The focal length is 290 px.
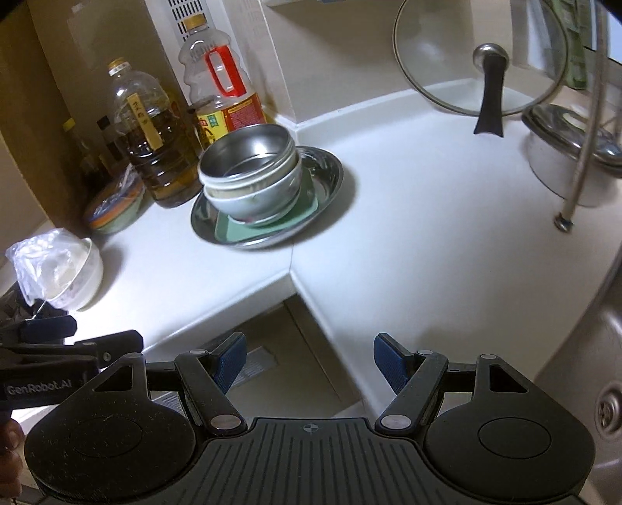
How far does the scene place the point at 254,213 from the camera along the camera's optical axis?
32.6cm

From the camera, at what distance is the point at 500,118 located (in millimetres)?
377

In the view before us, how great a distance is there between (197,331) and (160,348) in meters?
0.051

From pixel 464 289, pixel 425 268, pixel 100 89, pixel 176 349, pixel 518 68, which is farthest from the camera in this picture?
pixel 100 89

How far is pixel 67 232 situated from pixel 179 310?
0.862 ft

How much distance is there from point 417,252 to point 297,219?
147 mm

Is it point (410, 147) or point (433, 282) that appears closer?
point (433, 282)

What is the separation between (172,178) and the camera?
0.439 meters

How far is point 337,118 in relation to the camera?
0.440m

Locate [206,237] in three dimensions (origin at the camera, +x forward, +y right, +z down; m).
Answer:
(0.340, -0.122, -0.037)

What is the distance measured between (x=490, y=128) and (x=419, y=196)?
254 mm

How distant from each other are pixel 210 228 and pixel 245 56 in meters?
0.395

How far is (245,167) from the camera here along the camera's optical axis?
0.354 meters

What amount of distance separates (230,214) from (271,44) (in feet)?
0.875

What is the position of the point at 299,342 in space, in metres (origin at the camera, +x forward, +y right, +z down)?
(0.462, -0.012, 0.121)

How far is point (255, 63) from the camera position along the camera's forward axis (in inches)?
17.27

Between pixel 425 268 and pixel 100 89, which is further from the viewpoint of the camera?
pixel 100 89

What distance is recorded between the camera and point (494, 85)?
33.0 centimetres

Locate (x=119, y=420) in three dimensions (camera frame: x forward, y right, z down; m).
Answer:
(0.049, -0.042, 0.035)

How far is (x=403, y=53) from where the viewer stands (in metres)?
0.403

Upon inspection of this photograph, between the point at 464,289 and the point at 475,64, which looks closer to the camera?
the point at 464,289

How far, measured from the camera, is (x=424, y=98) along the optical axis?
0.475 meters

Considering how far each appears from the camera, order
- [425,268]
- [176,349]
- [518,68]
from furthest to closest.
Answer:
[518,68]
[176,349]
[425,268]
